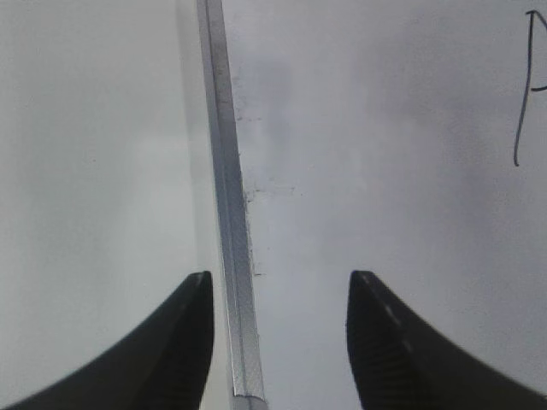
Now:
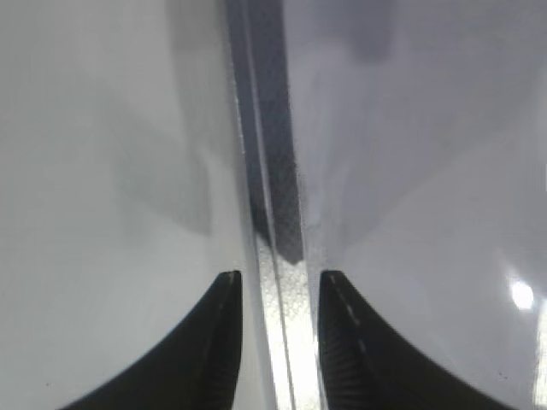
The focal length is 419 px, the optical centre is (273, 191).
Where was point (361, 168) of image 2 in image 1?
[269, 44]
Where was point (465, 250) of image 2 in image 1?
[335, 97]
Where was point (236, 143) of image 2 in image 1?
[200, 28]
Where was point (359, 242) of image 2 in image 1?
[269, 86]
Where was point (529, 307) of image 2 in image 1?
[385, 140]
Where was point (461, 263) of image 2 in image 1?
[334, 105]
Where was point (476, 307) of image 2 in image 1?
[347, 135]
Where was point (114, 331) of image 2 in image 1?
[121, 119]
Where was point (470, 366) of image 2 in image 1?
[348, 177]
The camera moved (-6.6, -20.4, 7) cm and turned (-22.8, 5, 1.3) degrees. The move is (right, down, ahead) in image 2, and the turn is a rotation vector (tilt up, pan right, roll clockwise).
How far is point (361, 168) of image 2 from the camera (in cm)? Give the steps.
Same point in image 1: (269, 44)
Lens distortion: small
With the camera's turn undone = (269, 44) rotated by (22.8, -5, -1.3) degrees = (219, -189)
Disparity in y = -189 - 168 = -357 px
Pixels from centre = -189 - 191 = -380 px
Depth = (focal length * move down - pixels from centre * move ahead) / disparity = (419 * (-20.4) - (-380) * 7) / (-357) = (-8547.6 - (-2660)) / (-357) = -5887.6 / (-357) = 16.5 cm
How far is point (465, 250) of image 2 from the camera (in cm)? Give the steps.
Same point in image 1: (335, 97)
Lens distortion: small
With the camera's turn undone = (335, 97) rotated by (22.8, -5, -1.3) degrees = (301, -107)
Disparity in y = -107 - 250 = -357 px
Pixels from centre = -107 - 191 = -298 px
Depth = (focal length * move down - pixels from centre * move ahead) / disparity = (419 * (-20.4) - (-298) * 7) / (-357) = (-8547.6 - (-2086)) / (-357) = -6461.6 / (-357) = 18.1 cm
